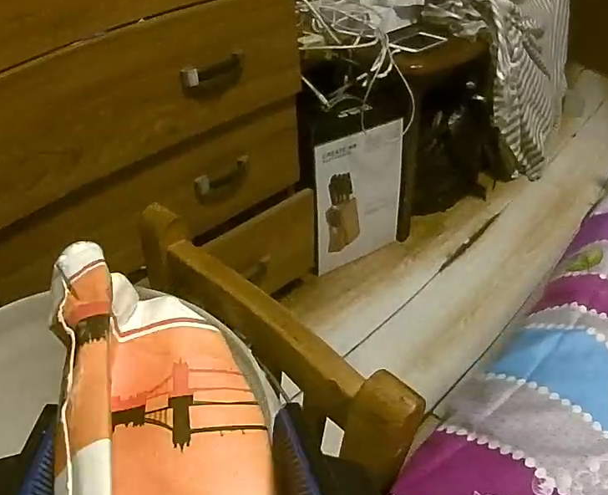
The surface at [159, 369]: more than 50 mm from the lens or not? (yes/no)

yes

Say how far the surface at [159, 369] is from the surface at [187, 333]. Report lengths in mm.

Looks like 14 mm.

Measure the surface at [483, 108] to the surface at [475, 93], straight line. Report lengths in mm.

Somewhere around 41 mm.

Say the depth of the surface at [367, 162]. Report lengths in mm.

Estimated at 1014 mm.

